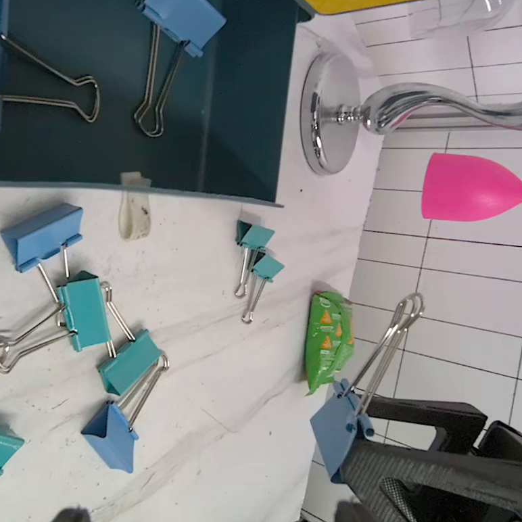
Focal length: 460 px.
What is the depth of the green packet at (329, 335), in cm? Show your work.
Actual span ≈ 13.4 cm
Edges: (329, 291), (329, 383)
Span in the image = 383 − 291 = 92 px
Depth = focal length × actual span / span in the image = 460 × 13.4 / 92 = 67.0 cm
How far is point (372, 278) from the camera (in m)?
0.870
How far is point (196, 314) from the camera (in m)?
0.460
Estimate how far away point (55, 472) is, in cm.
34.6
